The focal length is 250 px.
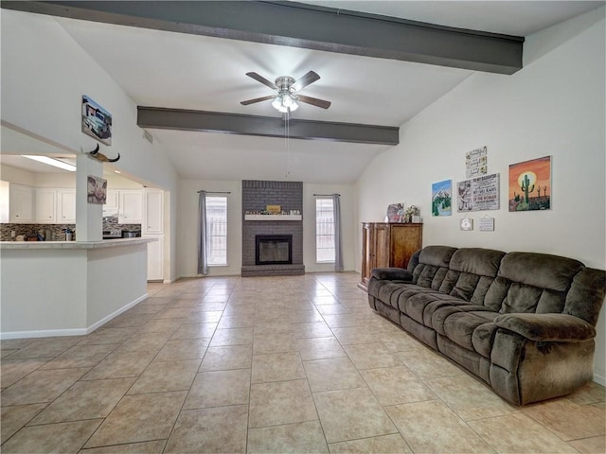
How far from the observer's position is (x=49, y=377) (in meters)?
2.10

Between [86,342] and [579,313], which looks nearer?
[579,313]

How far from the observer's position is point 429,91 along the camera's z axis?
3.67 meters

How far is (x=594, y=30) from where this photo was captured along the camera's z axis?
2.10 meters

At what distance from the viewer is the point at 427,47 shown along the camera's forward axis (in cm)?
243

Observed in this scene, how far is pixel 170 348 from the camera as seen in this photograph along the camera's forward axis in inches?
103

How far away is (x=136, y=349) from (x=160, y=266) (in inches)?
142

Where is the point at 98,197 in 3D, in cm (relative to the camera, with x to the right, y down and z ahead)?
(-257, -38, 316)

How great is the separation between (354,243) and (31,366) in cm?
649

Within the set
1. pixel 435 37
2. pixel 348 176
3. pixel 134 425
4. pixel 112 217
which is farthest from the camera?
pixel 348 176

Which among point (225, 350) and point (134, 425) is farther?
point (225, 350)

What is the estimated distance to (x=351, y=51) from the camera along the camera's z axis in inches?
94.7

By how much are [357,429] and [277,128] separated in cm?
436

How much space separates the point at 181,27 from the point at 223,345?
2.99m

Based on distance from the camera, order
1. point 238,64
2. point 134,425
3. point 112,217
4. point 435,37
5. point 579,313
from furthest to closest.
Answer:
point 112,217, point 238,64, point 435,37, point 579,313, point 134,425

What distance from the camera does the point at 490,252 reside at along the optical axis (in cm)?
282

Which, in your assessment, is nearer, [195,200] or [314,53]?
[314,53]

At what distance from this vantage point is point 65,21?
239cm

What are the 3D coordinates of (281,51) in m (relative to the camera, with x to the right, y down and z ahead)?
(-0.23, -1.92, 2.75)

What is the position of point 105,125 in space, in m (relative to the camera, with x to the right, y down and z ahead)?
(-2.56, -1.32, 3.26)

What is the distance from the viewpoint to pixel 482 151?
3170 millimetres

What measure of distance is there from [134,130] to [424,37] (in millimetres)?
4236

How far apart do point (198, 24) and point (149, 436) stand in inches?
116
